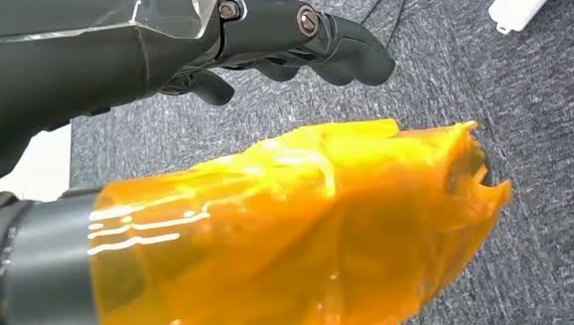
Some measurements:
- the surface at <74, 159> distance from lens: 1063 mm
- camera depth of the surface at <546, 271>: 473 mm
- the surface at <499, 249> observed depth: 504 mm
